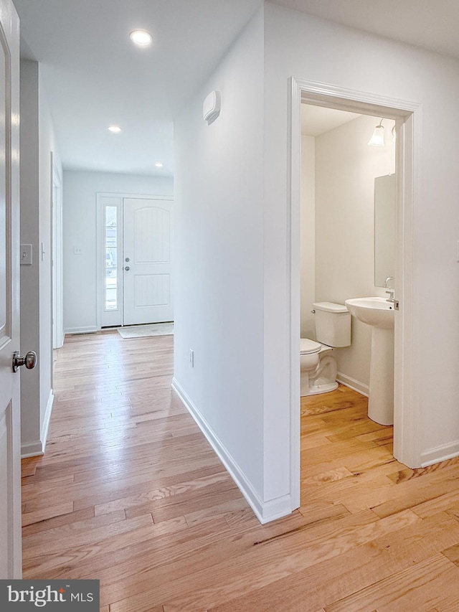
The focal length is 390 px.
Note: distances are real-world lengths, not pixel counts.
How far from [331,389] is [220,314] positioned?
1.64m

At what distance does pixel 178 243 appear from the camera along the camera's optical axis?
323 centimetres

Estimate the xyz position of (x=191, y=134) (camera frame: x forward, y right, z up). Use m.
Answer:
(2.79, -0.28, 1.24)

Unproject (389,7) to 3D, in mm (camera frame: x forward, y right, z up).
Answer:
(1711, 706, 1321)

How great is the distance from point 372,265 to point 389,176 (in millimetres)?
697

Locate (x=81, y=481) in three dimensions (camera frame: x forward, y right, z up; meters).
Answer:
(2.09, -0.80, -0.95)

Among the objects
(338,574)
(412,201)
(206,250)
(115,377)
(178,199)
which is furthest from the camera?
(115,377)

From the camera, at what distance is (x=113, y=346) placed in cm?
507

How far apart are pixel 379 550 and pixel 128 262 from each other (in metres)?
5.41

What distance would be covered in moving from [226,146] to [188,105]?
96 centimetres

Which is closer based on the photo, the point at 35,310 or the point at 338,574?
the point at 338,574

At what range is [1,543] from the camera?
1.00m

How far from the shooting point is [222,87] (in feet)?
7.14

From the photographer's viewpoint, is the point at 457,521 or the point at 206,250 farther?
the point at 206,250

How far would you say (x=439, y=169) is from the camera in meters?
2.15

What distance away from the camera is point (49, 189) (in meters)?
3.02

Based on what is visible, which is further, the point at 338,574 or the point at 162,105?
the point at 162,105

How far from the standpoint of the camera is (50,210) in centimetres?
305

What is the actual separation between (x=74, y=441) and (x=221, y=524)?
1263 mm

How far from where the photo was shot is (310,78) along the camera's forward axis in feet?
5.72

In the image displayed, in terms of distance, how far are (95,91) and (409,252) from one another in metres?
2.36

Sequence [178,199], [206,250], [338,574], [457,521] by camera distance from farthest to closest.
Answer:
[178,199], [206,250], [457,521], [338,574]

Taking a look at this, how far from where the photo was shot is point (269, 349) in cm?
174
